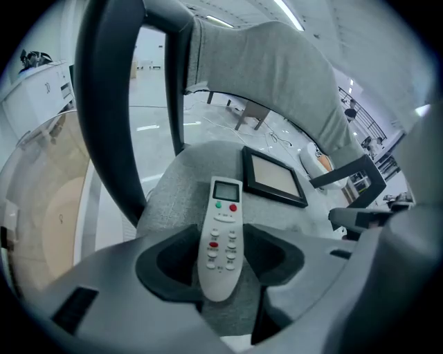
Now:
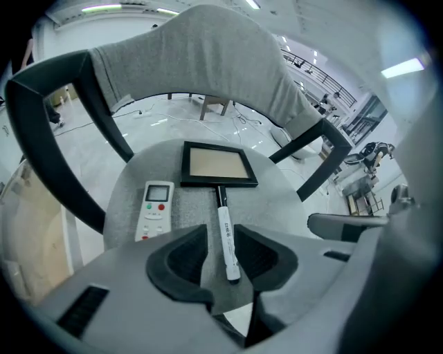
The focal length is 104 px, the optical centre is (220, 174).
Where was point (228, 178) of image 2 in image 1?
[285, 193]
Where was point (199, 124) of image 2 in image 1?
[233, 133]
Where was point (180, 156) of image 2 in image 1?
[240, 160]
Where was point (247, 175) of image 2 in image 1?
[299, 195]
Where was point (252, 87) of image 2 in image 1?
[309, 111]
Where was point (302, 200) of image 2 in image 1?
[334, 228]
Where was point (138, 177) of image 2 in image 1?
[198, 169]
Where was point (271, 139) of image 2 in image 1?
[299, 162]
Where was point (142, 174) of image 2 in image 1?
[202, 167]
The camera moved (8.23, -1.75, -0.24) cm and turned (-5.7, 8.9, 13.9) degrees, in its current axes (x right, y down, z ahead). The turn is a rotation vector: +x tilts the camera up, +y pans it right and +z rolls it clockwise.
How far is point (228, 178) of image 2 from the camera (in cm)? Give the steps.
Same point in image 1: (285, 193)
Lens distortion: too large to triangulate
Depth by eye ≈ 19.9 cm
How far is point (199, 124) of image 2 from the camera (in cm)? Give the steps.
Same point in image 1: (233, 133)
Lens distortion: small
With the camera's turn undone = (233, 133) rotated by (5.7, -8.9, -13.9) degrees = (205, 121)
Disparity in x = 205 - 199 = 6 px, too small to triangulate
Depth by eye ≈ 110.0 cm
